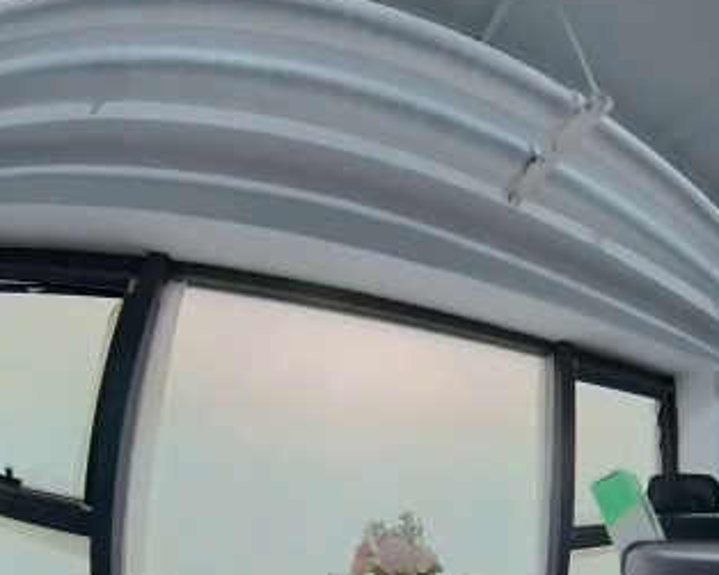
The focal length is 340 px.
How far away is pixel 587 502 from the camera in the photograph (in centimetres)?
111.6

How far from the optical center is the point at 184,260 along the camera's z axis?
1.277 m

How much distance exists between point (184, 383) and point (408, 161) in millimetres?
1020

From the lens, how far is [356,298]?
1331mm

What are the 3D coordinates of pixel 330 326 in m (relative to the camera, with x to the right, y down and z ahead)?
(-0.109, 0.143, 1.330)

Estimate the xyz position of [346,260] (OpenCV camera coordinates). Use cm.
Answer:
(-4.0, -8.8, 115.4)

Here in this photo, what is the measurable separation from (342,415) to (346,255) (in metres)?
0.549

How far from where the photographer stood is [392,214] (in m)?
1.172

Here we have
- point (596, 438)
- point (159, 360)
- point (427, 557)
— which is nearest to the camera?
point (427, 557)

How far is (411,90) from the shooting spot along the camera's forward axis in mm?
901

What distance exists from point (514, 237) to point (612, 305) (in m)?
0.541

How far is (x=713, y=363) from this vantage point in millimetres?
1275

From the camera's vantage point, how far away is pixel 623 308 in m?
1.261

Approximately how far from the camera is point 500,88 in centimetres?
77.0

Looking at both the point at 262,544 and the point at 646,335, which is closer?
the point at 262,544

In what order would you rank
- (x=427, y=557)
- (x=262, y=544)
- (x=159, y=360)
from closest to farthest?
(x=427, y=557) → (x=262, y=544) → (x=159, y=360)

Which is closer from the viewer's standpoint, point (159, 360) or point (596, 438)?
point (159, 360)

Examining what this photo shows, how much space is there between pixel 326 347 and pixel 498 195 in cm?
78.6

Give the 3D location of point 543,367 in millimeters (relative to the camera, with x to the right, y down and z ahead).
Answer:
(839, 331, 1410)

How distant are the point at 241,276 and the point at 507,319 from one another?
1.030m

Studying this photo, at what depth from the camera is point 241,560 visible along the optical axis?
2.947 feet

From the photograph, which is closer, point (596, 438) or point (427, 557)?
point (427, 557)

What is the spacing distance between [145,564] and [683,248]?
2.262 m
